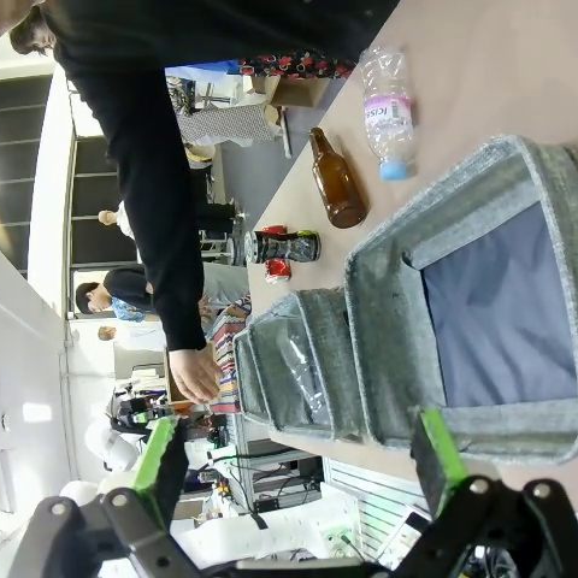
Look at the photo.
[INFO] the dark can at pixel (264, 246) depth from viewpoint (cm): 74.4
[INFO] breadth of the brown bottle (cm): 5.0
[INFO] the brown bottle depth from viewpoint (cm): 60.1
